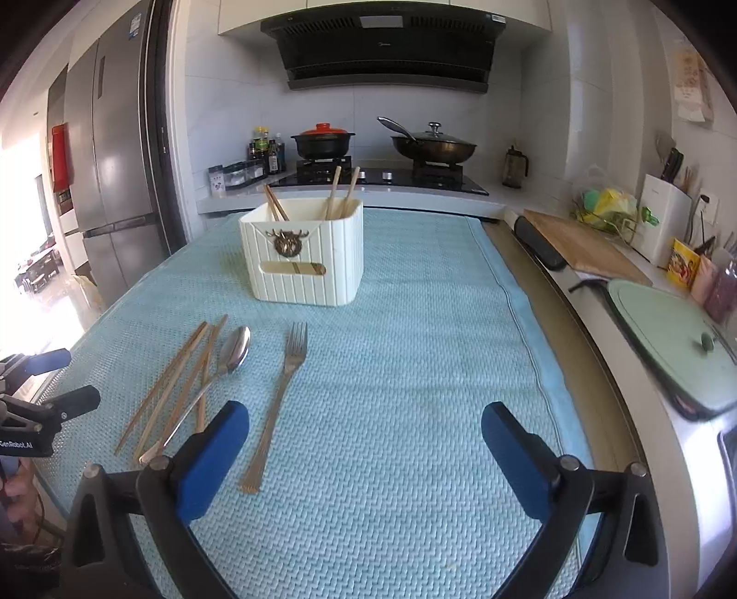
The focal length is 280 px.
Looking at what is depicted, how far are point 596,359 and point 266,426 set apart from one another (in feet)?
1.388

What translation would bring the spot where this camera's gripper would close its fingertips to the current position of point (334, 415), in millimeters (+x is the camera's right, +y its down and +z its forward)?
(-29, 54, 124)

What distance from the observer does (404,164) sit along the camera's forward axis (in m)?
1.177

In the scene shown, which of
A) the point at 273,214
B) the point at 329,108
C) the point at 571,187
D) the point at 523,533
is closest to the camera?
the point at 523,533

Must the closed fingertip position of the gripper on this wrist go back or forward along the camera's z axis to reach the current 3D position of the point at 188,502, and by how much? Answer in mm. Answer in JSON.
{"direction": "back", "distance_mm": 75}

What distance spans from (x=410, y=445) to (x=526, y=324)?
0.832 feet

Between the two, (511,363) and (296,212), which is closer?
(511,363)

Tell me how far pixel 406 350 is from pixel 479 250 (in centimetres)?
35.8

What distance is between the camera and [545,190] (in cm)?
79.8

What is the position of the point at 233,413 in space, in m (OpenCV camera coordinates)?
(-0.050, 0.036, 0.096)

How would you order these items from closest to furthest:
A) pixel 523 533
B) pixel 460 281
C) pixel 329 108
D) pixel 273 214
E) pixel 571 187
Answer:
pixel 523 533 → pixel 273 214 → pixel 460 281 → pixel 571 187 → pixel 329 108

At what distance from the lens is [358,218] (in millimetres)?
365

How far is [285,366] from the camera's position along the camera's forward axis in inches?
11.95

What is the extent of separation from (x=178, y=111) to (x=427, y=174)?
0.901 m

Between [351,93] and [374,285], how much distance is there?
1134 mm

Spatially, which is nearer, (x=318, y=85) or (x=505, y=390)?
(x=505, y=390)

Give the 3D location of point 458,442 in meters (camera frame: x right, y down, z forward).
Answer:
(0.083, 0.110, 0.226)

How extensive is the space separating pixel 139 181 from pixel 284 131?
0.736 meters

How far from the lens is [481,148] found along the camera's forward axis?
1.056 m

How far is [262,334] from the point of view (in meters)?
0.343

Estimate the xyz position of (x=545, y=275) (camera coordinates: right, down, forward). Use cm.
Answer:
(37.0, -8.8, 48.8)

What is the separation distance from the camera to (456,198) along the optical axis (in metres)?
0.719

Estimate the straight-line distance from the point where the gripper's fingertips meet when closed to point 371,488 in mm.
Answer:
118

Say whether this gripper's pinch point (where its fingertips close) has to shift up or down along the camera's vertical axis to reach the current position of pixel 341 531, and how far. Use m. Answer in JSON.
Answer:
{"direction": "down", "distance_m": 0.120}

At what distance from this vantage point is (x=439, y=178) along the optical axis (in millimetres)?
888

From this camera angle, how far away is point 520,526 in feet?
0.501
